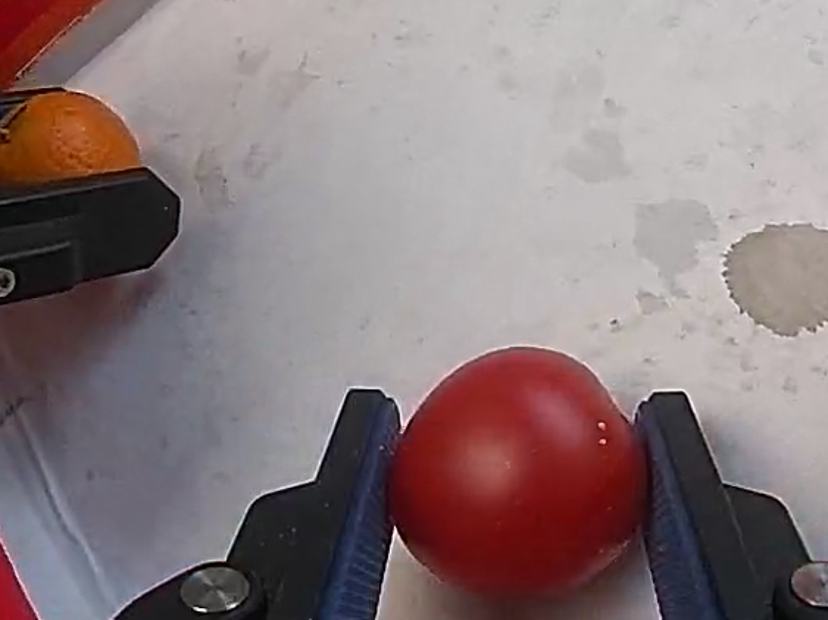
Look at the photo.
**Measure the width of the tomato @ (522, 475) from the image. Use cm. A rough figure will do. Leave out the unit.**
3

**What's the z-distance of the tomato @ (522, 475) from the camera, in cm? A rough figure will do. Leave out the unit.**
10

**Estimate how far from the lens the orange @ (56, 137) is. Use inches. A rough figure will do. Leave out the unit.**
6

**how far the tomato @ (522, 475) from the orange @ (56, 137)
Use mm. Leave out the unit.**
106

